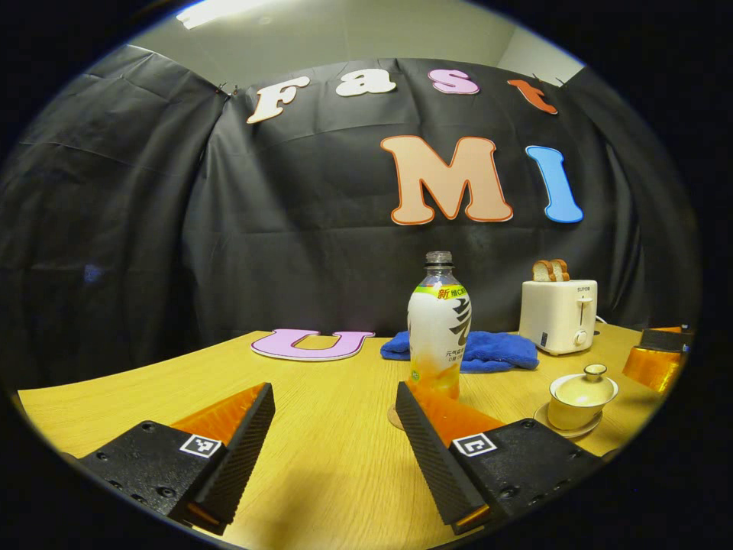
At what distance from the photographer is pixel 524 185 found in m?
0.61

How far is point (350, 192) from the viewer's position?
711 millimetres

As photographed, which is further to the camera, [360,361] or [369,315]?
[369,315]

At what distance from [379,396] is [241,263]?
0.67 meters

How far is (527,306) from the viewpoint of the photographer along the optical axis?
54.4 cm

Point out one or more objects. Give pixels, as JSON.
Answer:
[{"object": "round coaster", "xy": [394, 418]}, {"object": "water bottle", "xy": [438, 328]}]

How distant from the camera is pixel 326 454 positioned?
0.18 metres

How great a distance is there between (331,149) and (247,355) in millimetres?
749

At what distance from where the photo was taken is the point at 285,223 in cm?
76.1

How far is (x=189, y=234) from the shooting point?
27.23 inches

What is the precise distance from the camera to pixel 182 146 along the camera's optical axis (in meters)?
0.62

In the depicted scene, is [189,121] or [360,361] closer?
[360,361]

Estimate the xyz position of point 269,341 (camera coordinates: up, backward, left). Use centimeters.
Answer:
(-21.2, -62.3, 27.0)

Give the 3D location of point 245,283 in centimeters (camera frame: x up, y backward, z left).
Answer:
(-3.4, -76.0, 41.2)

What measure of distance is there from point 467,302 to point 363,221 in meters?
0.54

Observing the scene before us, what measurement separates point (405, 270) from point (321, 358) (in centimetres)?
37.3

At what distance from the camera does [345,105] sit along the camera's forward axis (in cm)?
69.8

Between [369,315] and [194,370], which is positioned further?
[369,315]
